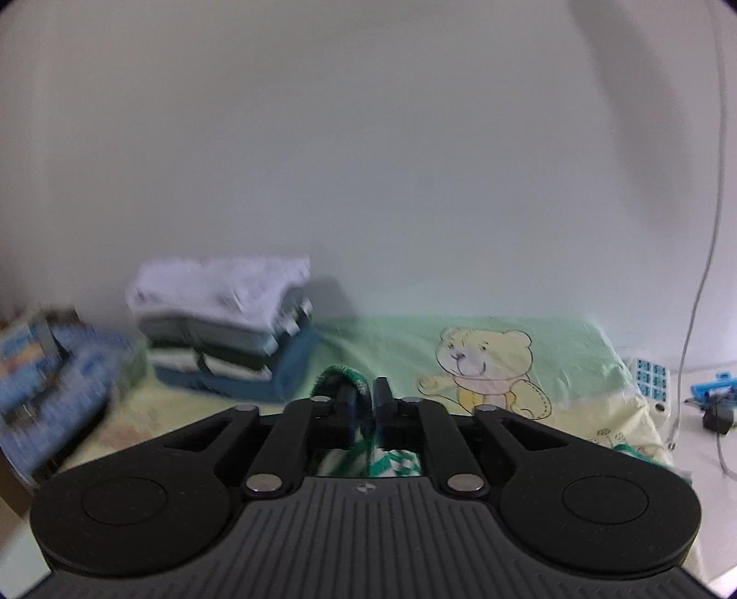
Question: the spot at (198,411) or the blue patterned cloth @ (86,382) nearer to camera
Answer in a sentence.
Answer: Looking at the spot at (198,411) and the blue patterned cloth @ (86,382), the camera sits closer to the spot at (198,411).

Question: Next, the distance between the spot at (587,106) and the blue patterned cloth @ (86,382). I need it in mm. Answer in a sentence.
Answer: Between the spot at (587,106) and the blue patterned cloth @ (86,382), the distance is 1108 mm.

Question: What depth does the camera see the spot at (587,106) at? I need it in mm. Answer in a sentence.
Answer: The spot at (587,106) appears at a camera distance of 395 mm.

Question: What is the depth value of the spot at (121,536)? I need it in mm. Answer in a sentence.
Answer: The camera is separated from the spot at (121,536) by 36 mm.

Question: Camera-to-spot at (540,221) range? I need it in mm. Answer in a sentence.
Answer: From the lens, the spot at (540,221) is about 497 mm away.

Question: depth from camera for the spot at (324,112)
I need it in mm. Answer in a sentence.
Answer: From the look of it, the spot at (324,112) is 473 mm from the camera.

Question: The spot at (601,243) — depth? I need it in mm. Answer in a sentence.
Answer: Relative to the camera, the spot at (601,243) sits at a depth of 490 mm.

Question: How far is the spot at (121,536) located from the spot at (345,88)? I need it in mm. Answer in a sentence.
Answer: In the real scene, the spot at (121,536) and the spot at (345,88) are separated by 552 mm, point to point.

